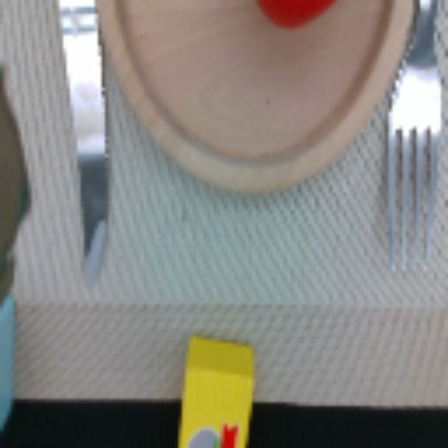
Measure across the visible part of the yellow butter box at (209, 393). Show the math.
True size ≈ 3.0 cm
Edges: (187, 391), (250, 398)
Size in the image = sqrt((250 - 187)^2 + (398 - 391)^2) = 63 px
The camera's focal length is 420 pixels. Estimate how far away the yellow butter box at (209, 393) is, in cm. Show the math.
Distance = focal length * true size / size in the image = 420 * 3.0 / 63 = 20.0 cm
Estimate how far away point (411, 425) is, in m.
0.225
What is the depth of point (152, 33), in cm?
17.0
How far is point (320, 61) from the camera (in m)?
0.170
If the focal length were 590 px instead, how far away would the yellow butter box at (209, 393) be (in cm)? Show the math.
Distance = focal length * true size / size in the image = 590 * 3.0 / 63 = 28.1 cm
